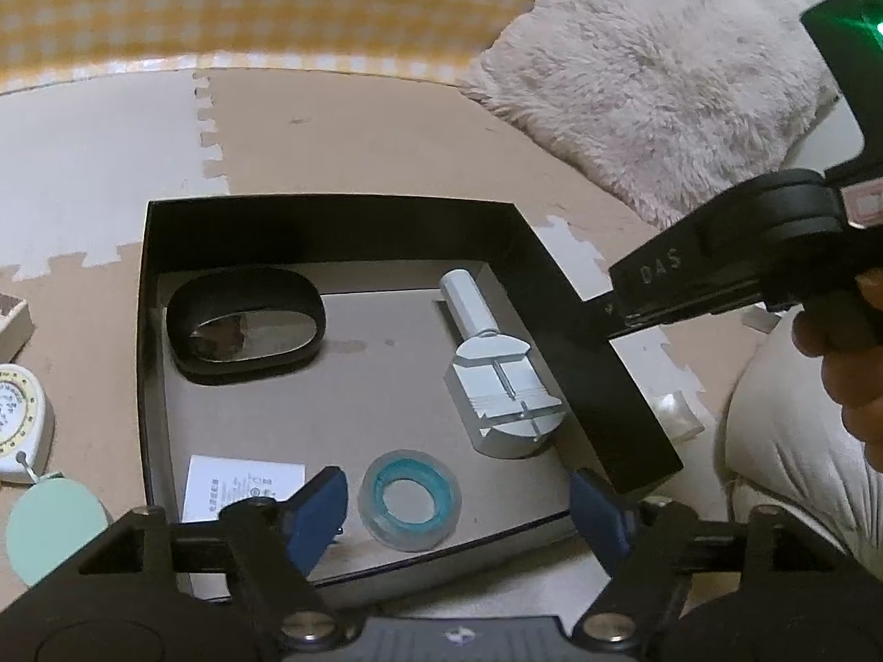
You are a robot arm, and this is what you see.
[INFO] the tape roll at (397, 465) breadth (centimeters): 4.4
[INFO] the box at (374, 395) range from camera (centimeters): 25.1
